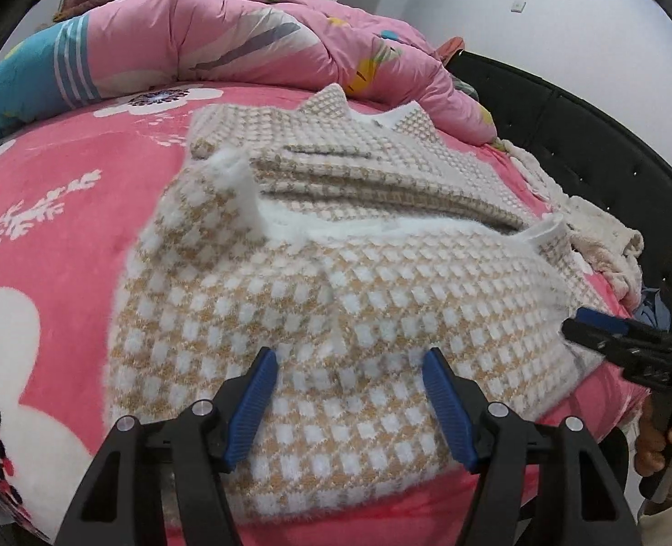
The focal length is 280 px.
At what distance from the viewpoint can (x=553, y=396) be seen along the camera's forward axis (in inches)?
5.01

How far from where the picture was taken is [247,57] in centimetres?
45.5

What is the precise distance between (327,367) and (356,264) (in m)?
0.049

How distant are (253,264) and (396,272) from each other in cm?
6.8

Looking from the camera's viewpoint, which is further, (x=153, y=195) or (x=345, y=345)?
(x=153, y=195)

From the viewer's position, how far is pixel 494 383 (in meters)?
0.118

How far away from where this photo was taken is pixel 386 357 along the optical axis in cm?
11.3

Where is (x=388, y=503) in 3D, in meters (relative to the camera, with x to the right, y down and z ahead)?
(0.023, 0.103, 0.092)

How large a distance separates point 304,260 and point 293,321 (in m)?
0.029

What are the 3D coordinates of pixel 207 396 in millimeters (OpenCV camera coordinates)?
(-51, 47, 94)

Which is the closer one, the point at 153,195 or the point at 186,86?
the point at 153,195

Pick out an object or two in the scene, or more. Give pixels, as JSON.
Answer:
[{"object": "black headboard", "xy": [587, 130]}, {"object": "cream fluffy garment", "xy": [606, 239]}, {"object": "rumpled pink quilt", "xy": [237, 38]}, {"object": "pink floral bed blanket", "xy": [73, 216]}]

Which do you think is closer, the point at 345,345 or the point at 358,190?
the point at 345,345

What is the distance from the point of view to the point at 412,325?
12.0cm

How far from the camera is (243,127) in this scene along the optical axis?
0.730ft

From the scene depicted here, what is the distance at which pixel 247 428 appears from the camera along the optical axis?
7.5 cm

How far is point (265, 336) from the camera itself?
113 mm

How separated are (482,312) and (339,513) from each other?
0.123 meters
